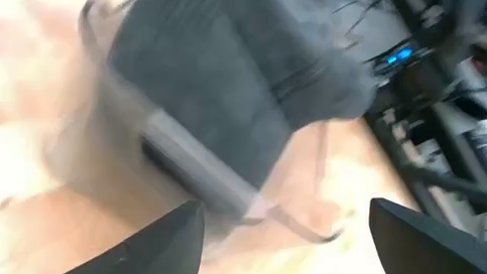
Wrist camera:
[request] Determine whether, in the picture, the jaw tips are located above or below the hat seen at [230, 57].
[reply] below
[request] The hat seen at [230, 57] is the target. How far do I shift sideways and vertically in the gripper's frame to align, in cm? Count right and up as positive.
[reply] -2.4, 4.2
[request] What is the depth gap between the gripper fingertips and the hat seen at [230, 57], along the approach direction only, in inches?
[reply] 3.8
